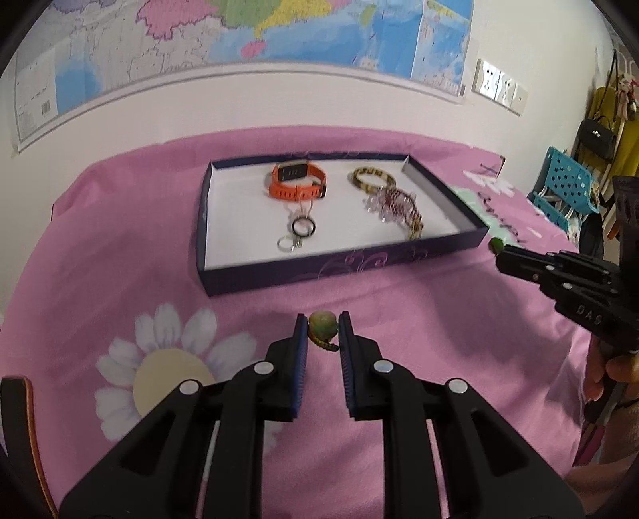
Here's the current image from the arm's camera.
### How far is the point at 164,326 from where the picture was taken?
~0.149 meters.

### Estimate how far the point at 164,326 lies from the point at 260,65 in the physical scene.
~0.357 meters.

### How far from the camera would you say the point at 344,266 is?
~0.196 meters.

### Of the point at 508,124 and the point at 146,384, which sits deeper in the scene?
The point at 508,124.

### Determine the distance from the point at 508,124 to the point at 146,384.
~0.854 meters.

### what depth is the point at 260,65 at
~0.273 meters.

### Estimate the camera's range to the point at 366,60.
~0.304 meters.

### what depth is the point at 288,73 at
~0.295 meters.

